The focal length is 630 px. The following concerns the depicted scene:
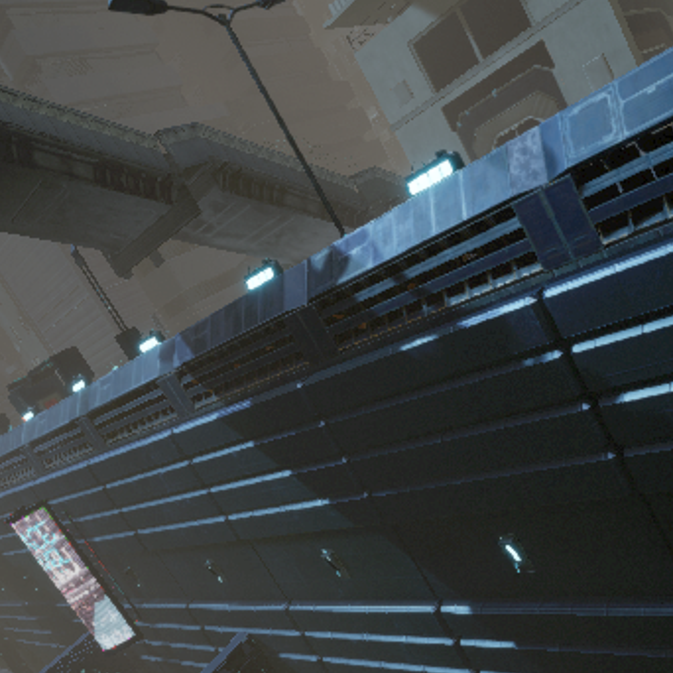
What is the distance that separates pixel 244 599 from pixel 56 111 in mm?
14904

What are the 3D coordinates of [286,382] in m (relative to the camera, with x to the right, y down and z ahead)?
(-0.99, 1.03, 14.45)

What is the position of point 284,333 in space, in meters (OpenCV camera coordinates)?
(-0.99, -0.06, 13.80)

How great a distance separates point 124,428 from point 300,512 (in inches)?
301

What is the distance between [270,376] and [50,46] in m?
34.7

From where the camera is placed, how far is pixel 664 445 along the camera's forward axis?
8666mm

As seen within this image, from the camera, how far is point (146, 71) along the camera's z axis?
4409 centimetres

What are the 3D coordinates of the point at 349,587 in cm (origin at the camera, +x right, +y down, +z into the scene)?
(44, 642, 1627)

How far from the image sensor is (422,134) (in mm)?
31208

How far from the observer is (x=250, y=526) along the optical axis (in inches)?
690

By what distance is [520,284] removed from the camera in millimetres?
9518

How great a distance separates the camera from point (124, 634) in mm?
28662

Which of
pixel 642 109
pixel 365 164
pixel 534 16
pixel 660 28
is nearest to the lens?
pixel 642 109

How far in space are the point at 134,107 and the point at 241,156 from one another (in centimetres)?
2631

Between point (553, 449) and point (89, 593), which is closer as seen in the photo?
point (553, 449)

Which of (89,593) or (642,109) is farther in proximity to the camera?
(89,593)

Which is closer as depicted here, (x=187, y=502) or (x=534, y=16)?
(x=187, y=502)

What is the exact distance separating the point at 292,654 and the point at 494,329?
14621mm

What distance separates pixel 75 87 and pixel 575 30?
29.7m

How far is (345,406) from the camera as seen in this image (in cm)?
1285

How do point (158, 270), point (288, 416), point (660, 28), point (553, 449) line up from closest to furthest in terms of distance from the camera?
point (553, 449), point (288, 416), point (660, 28), point (158, 270)

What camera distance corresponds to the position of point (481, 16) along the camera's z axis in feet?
88.6

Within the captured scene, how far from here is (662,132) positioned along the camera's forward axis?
740 cm
